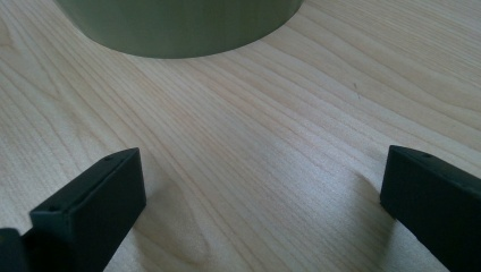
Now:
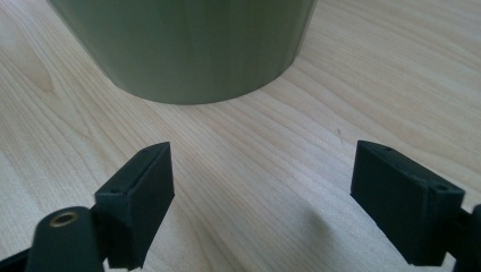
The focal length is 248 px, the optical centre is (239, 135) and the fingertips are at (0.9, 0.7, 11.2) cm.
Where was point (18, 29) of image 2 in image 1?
out of view
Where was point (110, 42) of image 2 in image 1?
out of view
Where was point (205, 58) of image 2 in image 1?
out of view
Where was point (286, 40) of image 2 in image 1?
out of view
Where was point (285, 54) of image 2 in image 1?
[289, 1]
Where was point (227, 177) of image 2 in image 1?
[224, 140]
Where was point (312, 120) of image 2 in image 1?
[323, 74]
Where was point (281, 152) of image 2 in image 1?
[289, 110]
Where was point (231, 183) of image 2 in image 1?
[230, 146]
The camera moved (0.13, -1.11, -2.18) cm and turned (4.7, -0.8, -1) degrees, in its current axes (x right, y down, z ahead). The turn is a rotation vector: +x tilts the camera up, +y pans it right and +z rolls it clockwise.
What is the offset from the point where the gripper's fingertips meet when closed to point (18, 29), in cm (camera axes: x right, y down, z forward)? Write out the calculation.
Same point in image 1: out of view, so can't triangulate
Depth: about 19.9 cm
Right of the camera: about -17.9 cm
Down from the camera: about -8.6 cm
From the fingertips = (right, down, depth) - fingertips = (-17.9, -8.6, 19.9) - (0.9, 0.7, 11.2) = (-18.8, -9.3, 8.7) cm
Between the fingers? no
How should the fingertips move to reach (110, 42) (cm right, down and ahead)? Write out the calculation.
Same point in image 1: out of view, so can't triangulate
Depth: about 11.8 cm
Right of the camera = (x - centre x) * depth / focal length = (110 - 239) * 11.8 / 248 = -6.1 cm
Down from the camera = (y - centre y) * depth / focal length = (42 - 135) * 11.8 / 248 = -4.4 cm
From the fingertips = (right, down, depth) - fingertips = (-6.1, -4.4, 11.8) - (0.9, 0.7, 11.2) = (-7.0, -5.1, 0.6) cm
Between the fingers? no
